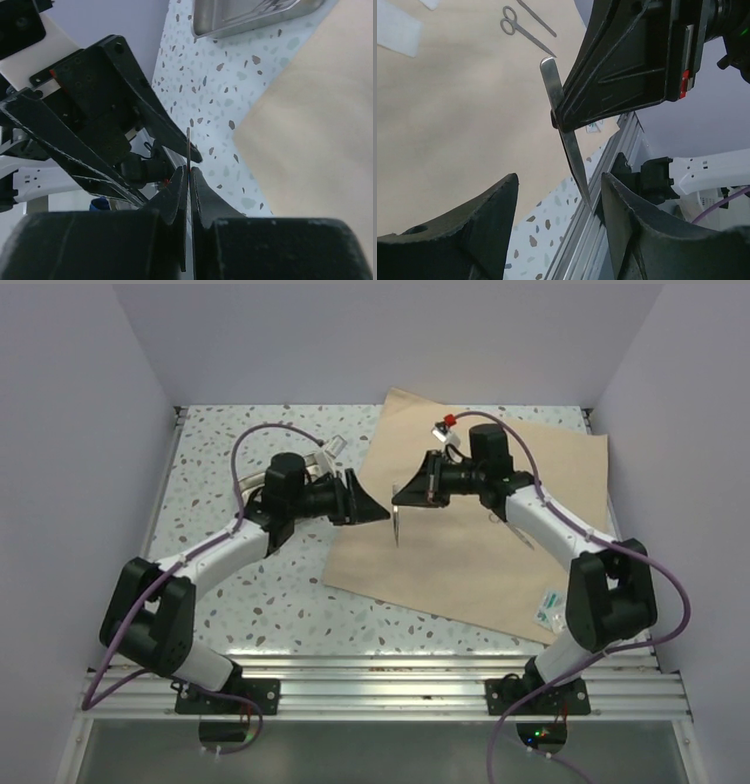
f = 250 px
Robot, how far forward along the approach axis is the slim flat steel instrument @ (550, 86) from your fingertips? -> 33 millimeters.
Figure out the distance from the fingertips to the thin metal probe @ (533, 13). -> 419 millimeters.
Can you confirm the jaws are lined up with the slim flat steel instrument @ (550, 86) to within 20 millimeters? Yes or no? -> No.
